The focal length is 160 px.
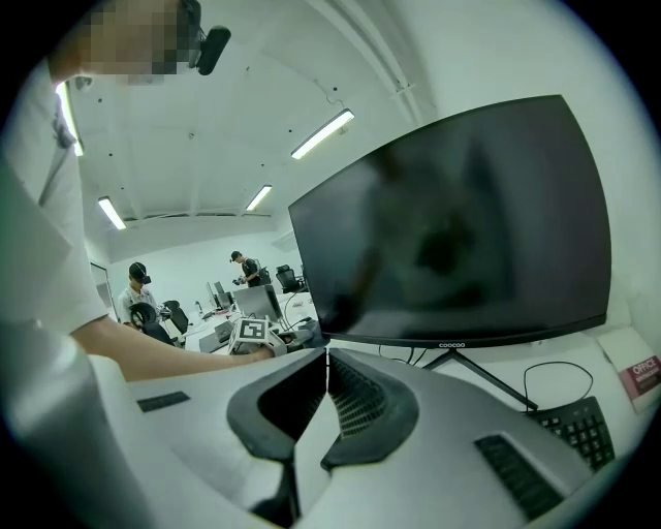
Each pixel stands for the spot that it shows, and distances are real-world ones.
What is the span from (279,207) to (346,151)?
297.5cm

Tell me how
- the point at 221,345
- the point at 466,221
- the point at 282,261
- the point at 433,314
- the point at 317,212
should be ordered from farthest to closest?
the point at 282,261
the point at 221,345
the point at 317,212
the point at 433,314
the point at 466,221

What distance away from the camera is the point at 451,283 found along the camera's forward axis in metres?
0.20

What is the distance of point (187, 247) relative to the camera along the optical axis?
3.27 metres

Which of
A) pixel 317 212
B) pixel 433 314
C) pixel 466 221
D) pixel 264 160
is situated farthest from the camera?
pixel 264 160

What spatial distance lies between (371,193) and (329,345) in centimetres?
50.5

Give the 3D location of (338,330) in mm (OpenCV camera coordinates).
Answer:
(21, 142, 366)

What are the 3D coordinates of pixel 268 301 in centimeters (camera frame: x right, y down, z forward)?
(-36.4, 17.5, 88.0)

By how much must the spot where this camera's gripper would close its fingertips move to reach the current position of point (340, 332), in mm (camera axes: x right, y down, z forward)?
(33, 94, 257)

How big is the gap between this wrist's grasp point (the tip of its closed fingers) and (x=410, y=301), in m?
0.20

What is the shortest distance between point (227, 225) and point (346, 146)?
3.93 metres

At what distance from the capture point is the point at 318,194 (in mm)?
311

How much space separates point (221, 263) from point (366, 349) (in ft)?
15.27

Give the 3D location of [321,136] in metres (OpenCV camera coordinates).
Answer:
(-0.117, -1.983, 1.881)

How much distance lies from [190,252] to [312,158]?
3.86 metres

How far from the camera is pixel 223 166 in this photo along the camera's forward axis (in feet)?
8.08

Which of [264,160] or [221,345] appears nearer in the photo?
[221,345]

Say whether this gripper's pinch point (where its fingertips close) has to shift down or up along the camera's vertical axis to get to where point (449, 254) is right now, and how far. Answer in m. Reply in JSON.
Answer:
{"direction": "up", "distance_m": 0.077}

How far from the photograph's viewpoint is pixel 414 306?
0.794 feet

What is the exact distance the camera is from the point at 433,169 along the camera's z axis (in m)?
0.18

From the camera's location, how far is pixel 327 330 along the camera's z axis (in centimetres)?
38.8

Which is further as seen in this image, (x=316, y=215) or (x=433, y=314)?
(x=316, y=215)

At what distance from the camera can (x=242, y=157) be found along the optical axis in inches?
95.83

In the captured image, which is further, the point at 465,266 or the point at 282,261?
the point at 282,261

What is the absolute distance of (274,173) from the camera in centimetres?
324.9

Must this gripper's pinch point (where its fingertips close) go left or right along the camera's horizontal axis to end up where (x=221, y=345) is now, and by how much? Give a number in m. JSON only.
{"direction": "left", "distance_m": 0.602}

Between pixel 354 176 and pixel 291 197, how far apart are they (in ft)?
15.65
